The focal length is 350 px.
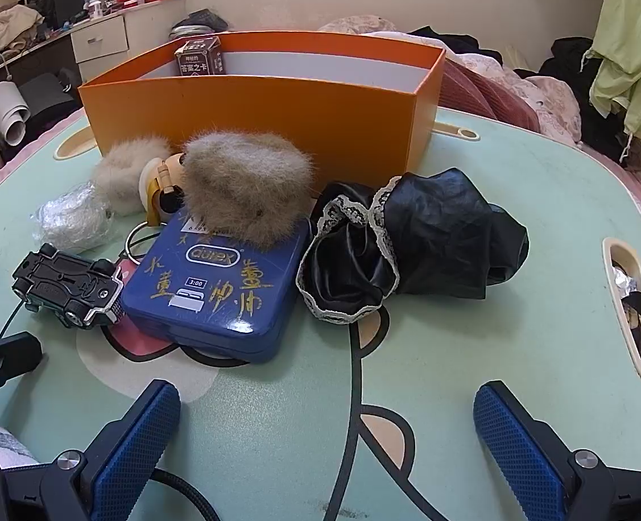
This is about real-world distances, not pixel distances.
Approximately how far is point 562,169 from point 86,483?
1.122 ft

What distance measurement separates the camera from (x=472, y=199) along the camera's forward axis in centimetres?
11.8

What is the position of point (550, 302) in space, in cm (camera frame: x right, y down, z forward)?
(11.0, 1.9, 14.2)

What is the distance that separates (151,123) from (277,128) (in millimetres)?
89

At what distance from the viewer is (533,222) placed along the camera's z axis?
0.184m

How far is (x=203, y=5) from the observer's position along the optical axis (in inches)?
49.10

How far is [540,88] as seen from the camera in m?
0.739

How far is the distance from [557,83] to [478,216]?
96.9 cm

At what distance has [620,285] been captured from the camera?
6.05 inches

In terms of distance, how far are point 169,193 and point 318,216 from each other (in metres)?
0.074

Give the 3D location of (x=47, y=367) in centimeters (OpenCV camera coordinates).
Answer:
(-12.0, 4.4, 11.5)

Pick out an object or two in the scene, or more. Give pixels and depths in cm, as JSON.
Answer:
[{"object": "upside-down toy car", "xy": [69, 288], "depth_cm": 11.8}, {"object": "blue tin", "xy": [219, 290], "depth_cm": 11.9}, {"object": "orange box", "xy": [259, 120], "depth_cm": 17.4}]

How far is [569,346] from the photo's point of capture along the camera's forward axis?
0.125 meters

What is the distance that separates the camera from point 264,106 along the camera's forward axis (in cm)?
16.8

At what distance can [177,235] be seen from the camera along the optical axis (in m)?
0.139

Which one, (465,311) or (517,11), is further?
(517,11)

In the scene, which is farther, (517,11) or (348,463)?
(517,11)

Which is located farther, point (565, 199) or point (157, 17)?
point (157, 17)
